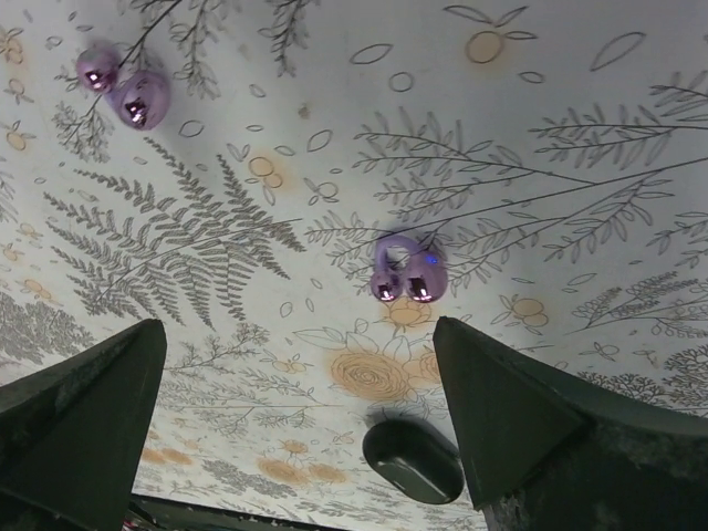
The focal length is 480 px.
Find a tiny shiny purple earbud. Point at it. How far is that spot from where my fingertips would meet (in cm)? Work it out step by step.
Where the fingertips would meet: at (299, 329), depth ≈ 14.9 cm
Tiny shiny purple earbud: at (423, 279), depth ≈ 16.6 cm
Ahead = object depth − fingertip depth = 16.6 − 14.9 = 1.7 cm
Right of the fingertips ≈ 4.3 cm
Down from the fingertips ≈ -1.5 cm
Total distance = √(ahead² + right² + down²) = √(1.7² + 4.3² + (-1.5)²) = 4.9 cm
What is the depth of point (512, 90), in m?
0.124
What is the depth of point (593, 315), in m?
0.169
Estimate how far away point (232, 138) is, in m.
0.161
